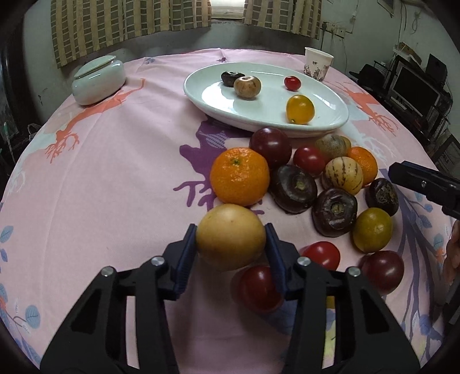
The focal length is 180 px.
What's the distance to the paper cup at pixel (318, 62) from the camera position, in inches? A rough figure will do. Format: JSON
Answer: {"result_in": 12}
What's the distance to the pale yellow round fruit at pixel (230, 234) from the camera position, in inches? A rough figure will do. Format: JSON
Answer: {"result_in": 4}
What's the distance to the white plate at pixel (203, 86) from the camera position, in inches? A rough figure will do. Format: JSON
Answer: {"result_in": 10}
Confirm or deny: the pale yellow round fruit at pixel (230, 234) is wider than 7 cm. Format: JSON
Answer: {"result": false}
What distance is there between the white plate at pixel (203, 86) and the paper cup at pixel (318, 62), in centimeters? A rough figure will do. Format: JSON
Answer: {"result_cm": 27}
